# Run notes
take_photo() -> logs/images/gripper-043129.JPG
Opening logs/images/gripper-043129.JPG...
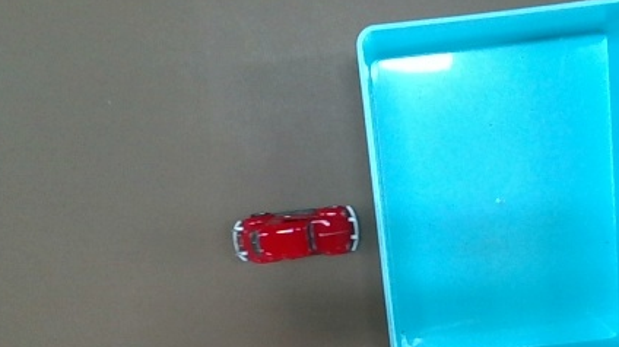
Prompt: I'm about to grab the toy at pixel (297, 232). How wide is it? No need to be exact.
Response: 0.04 m.

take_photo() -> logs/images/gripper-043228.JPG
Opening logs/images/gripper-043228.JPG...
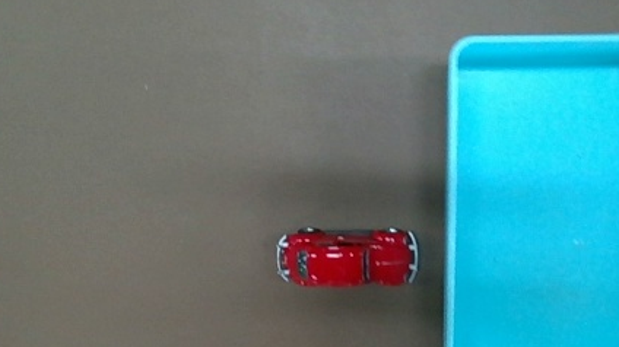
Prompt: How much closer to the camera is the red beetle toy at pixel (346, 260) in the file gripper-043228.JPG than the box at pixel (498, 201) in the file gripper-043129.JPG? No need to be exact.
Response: 0.09 m.

